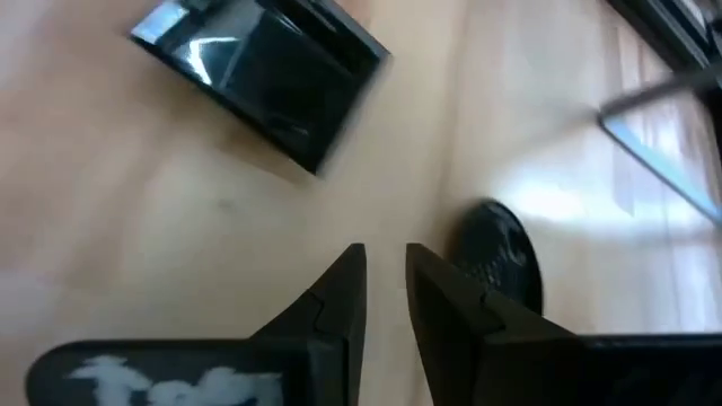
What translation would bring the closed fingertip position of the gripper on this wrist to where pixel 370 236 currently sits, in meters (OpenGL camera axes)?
(-0.006, 0.007, -0.024)

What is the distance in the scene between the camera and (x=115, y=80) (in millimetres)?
102

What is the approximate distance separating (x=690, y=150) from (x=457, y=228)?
1.072 ft

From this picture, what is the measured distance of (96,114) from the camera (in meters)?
0.097

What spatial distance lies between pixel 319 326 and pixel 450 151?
0.124 meters

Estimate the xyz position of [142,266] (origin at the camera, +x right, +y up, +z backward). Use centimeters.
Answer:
(-5.6, -1.6, -9.5)

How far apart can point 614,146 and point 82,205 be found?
0.304m

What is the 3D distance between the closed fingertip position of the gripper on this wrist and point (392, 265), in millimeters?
26

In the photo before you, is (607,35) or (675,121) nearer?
(607,35)

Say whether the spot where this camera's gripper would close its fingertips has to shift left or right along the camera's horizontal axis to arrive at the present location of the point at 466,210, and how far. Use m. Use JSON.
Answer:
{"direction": "right", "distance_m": 0.037}

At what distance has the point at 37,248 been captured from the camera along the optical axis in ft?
0.278

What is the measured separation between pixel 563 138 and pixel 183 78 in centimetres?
21.1

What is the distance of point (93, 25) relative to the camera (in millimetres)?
102

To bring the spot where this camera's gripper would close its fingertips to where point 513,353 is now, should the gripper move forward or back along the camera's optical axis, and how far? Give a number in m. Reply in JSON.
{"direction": "back", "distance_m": 0.057}

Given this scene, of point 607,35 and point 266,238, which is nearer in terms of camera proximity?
point 266,238

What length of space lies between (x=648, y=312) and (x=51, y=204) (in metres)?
0.299

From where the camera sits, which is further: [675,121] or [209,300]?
[675,121]

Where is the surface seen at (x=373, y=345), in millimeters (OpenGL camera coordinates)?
(5, -48, -123)

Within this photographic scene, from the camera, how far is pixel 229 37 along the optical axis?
110 mm

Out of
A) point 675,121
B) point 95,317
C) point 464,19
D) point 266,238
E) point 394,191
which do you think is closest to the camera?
point 95,317

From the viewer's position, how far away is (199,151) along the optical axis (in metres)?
0.109

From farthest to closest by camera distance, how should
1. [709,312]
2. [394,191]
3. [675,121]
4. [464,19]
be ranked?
[675,121], [709,312], [464,19], [394,191]

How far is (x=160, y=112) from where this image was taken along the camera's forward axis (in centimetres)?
10.6

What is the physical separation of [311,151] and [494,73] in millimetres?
134

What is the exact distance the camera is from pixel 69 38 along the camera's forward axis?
9.8cm

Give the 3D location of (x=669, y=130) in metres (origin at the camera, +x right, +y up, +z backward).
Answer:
(0.274, 0.065, -0.319)

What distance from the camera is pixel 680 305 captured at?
0.831ft
